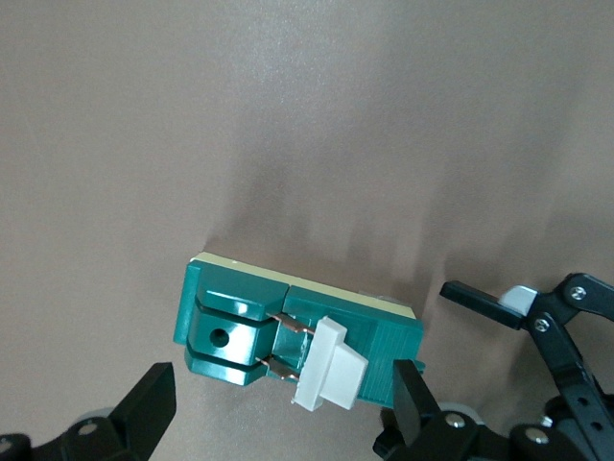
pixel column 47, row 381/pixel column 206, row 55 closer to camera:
pixel column 206, row 55
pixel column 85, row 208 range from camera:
206 millimetres
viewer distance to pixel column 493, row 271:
194 millimetres
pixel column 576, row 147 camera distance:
182 millimetres
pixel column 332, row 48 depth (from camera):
184 millimetres
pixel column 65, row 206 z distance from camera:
207 millimetres
